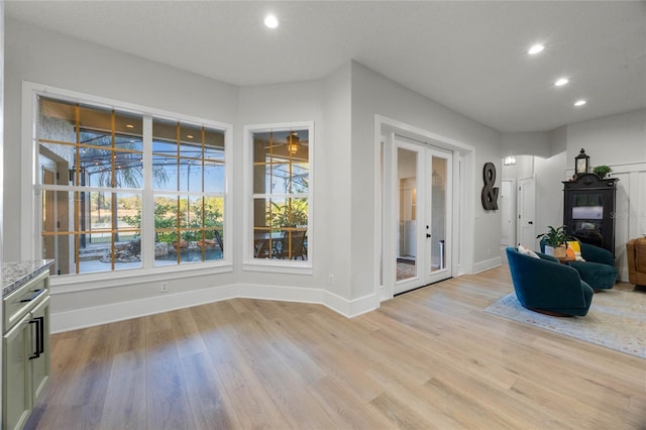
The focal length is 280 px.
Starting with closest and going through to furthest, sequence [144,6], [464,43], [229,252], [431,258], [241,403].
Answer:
[241,403], [144,6], [464,43], [229,252], [431,258]

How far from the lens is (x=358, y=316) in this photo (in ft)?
10.2

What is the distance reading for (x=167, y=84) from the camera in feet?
10.6

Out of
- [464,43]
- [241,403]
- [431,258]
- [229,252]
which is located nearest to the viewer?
[241,403]

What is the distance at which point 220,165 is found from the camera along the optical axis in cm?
366

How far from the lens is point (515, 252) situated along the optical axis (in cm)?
321

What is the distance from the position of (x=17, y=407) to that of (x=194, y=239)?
2.23 m

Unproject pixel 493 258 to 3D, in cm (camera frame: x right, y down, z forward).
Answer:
(342, 88, 555)

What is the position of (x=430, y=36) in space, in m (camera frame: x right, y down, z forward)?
(1.05, -1.74, 2.70)

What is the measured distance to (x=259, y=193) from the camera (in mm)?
3781

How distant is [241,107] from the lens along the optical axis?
12.1ft

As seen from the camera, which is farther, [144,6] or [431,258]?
[431,258]

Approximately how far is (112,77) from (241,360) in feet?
10.4

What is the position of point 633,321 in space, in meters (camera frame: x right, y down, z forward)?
(3.32, 1.14, 2.95)

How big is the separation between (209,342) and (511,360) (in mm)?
2593

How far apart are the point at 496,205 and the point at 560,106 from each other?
6.28ft

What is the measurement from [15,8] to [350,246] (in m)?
3.72

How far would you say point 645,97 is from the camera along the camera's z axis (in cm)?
402

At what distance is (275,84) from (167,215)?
84.7 inches

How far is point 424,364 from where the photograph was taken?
221cm

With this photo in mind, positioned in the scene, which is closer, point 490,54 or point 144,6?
point 144,6

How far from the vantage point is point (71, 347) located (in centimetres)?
241

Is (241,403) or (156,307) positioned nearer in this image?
(241,403)
